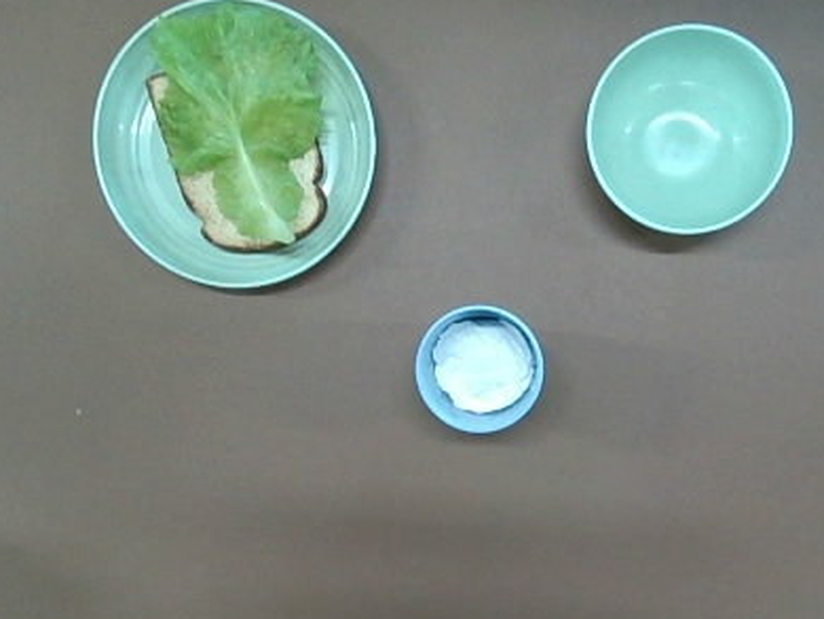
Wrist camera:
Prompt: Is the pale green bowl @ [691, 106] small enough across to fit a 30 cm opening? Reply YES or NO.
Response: YES

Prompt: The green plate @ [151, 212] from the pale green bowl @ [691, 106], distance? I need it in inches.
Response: Looks like 15.4 in.

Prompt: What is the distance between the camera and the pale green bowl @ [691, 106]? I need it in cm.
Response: It's roughly 57.0 cm from the lens.

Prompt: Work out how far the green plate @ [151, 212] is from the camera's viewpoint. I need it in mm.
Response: Depth: 586 mm.

